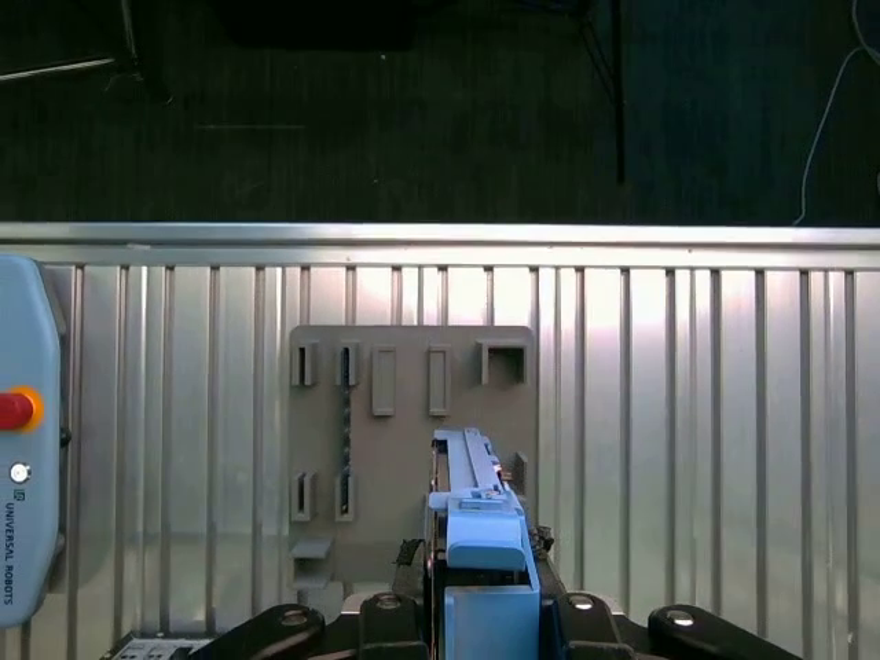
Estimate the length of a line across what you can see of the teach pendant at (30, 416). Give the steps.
Real size ≈ 28.3 cm
Edges: (30, 259), (30, 618)
Size in pixels = 618 − 259 = 359 px
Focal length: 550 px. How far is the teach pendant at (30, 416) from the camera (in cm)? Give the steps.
Distance from the camera = focal length × real size / size in pixels = 550 × 28.3 / 359 = 43.4 cm
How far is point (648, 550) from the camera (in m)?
0.47
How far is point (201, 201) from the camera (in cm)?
128.2
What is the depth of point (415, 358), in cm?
45.8
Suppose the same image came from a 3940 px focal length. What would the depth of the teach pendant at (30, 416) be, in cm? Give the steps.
Distance from the camera = focal length × real size / size in pixels = 3940 × 28.3 / 359 = 310.6 cm
